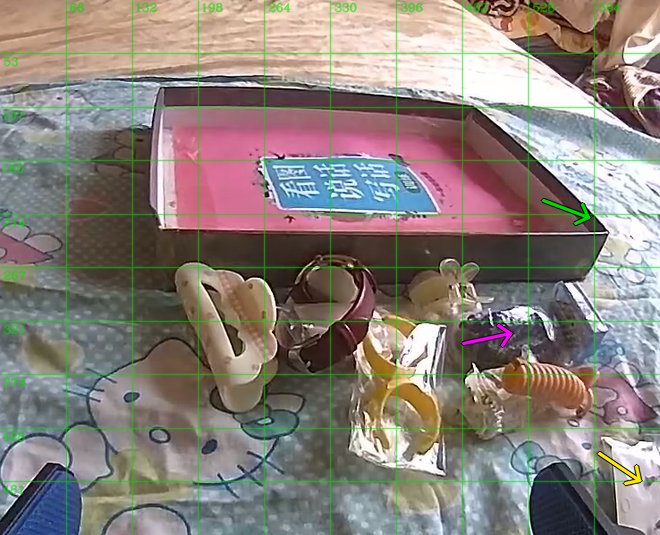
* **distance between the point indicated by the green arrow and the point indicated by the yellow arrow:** 0.20m
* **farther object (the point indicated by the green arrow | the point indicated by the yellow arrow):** The point indicated by the green arrow
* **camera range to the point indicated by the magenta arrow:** 0.29m
